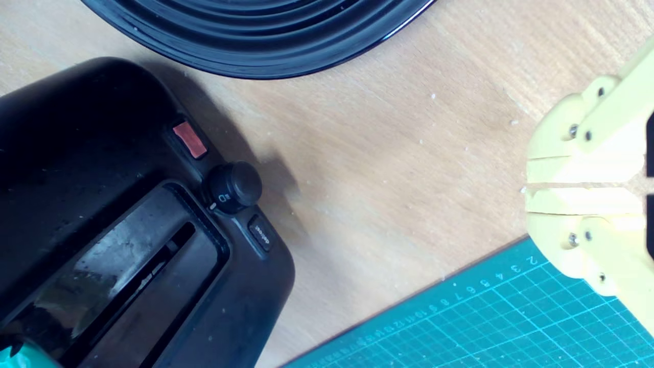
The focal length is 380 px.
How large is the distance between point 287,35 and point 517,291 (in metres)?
0.27

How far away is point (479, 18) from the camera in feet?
0.73

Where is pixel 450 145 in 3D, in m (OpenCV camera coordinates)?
(0.096, -0.035, 0.269)

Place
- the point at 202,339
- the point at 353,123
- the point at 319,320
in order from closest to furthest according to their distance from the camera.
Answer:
1. the point at 202,339
2. the point at 353,123
3. the point at 319,320

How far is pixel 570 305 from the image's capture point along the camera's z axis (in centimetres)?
30.4

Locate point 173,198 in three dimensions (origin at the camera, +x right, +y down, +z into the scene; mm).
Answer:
(-92, 3, 242)

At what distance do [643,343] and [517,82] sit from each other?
0.817 feet

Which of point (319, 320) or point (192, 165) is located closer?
point (192, 165)

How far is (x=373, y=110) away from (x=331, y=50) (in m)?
0.05

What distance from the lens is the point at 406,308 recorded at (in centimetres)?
37.2

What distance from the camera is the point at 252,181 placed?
10.66 inches

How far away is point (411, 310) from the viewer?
371 millimetres

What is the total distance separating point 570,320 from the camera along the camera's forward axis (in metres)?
0.31

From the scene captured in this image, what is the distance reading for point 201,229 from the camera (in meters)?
0.25

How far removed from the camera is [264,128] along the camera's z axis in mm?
316

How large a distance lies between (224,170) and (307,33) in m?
0.11

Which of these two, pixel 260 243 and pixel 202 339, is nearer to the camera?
pixel 202 339

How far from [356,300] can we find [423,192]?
154 mm

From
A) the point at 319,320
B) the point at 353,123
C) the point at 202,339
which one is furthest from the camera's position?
the point at 319,320

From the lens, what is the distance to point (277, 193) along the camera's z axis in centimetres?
34.9

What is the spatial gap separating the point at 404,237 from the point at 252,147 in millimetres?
154

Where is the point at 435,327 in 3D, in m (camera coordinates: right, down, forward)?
(0.117, 0.131, 0.371)

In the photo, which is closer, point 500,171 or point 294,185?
point 500,171
